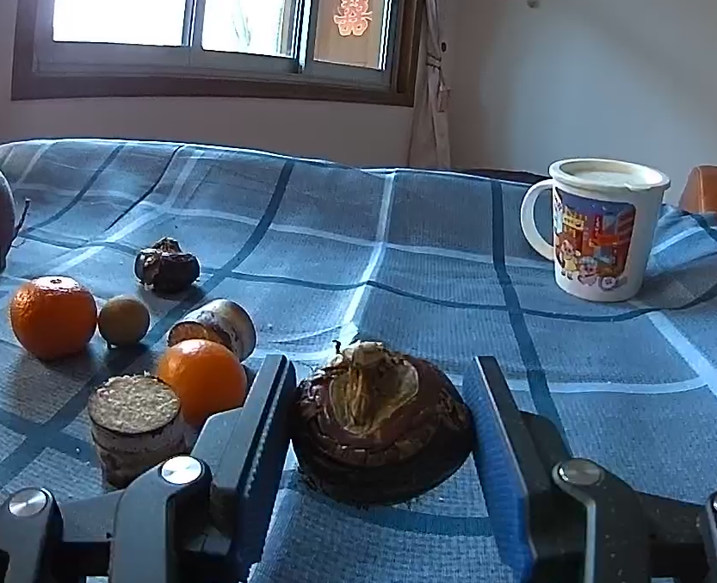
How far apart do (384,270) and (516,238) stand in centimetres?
14.4

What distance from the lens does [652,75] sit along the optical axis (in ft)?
6.48

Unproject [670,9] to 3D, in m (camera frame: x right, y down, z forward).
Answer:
(1.412, -1.229, 1.820)

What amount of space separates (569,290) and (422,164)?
7.210ft

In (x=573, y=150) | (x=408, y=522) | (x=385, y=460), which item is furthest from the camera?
(x=573, y=150)

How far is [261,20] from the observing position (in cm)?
174.3

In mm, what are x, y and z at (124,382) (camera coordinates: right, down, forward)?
(-84, 35, 176)

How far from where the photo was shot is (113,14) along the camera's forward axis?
1.29 meters

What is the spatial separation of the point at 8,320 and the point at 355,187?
33.6 centimetres

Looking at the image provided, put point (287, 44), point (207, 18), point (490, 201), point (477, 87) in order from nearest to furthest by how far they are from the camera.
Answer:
point (490, 201), point (207, 18), point (287, 44), point (477, 87)

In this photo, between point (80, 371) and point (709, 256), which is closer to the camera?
point (80, 371)

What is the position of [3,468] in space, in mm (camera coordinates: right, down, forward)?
(-131, 69, 156)

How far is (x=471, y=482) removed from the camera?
0.19 metres

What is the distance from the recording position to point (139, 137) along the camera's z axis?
1409 mm

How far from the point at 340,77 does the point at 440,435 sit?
2200 mm

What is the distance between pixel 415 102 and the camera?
7.976 feet

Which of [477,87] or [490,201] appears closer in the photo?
[490,201]

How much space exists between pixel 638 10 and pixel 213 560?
2609 millimetres

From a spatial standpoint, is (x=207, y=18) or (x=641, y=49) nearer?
(x=207, y=18)

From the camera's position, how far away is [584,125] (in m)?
2.24

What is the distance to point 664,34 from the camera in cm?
187.8

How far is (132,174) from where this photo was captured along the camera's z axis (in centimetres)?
51.0

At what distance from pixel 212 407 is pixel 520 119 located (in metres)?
2.55
